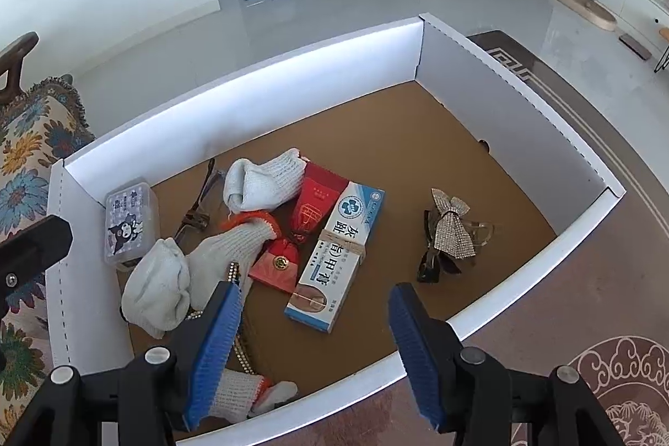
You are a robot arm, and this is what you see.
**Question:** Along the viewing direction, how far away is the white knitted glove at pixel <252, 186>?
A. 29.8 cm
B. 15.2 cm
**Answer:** A

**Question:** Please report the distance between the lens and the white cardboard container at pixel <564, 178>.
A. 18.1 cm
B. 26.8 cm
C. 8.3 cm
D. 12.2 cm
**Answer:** B

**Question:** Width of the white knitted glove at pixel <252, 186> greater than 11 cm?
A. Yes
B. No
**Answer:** B

